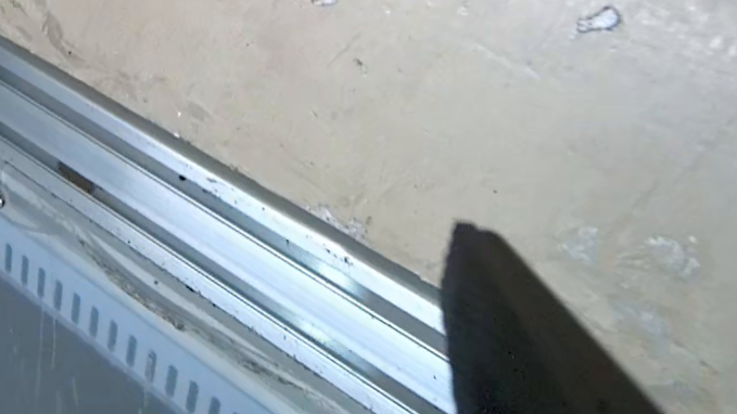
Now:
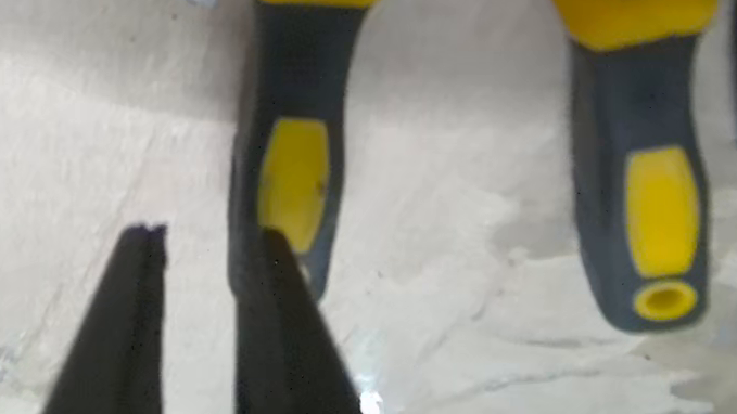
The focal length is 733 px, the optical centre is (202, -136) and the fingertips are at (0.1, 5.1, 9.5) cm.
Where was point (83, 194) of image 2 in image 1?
[703, 104]
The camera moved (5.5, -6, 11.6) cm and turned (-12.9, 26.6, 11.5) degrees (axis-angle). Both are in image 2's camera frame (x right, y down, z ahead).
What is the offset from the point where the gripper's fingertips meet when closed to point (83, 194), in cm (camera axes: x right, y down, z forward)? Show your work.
Match in image 1: (703, 104)
Lens distortion: small
Without the rotation = (703, 104) rotated by (12.9, -26.6, -11.5) degrees = (309, -148)
Disparity in y = -148 - 194 = -342 px
Pixels from centre = -148 - (-136) = -12 px
Depth = (focal length × move down - pixels from centre × move ahead) / disparity = (733 × (-6) - (-12) × 11.6) / (-342) = (-4398 - (-139.2)) / (-342) = -4258.8 / (-342) = 12.5 cm
Right of the camera ≈ -2.0 cm
Down from the camera ≈ 5.3 cm
Offset = (right, down, depth) - fingertips = (-2.0, 5.3, 12.5) - (0.1, 5.1, 9.5) = (-2.1, 0.2, 3.0) cm
If I closed now, would that point be between the fingertips? no
